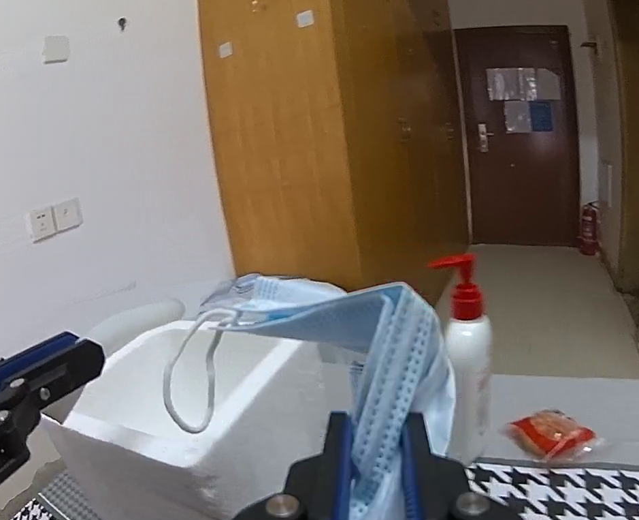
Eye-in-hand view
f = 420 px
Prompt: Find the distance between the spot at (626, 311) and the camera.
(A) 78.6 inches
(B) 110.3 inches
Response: A

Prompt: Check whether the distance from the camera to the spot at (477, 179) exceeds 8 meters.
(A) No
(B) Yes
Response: A

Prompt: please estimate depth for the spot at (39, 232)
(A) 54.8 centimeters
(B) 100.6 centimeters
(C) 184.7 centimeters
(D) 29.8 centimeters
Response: B

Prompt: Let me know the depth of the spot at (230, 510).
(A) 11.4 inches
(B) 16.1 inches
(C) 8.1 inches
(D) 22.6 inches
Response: C

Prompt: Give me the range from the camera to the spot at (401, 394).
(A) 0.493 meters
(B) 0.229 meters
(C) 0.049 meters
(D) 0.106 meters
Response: D

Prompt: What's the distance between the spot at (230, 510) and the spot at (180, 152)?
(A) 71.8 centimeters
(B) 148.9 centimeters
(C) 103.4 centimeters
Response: B

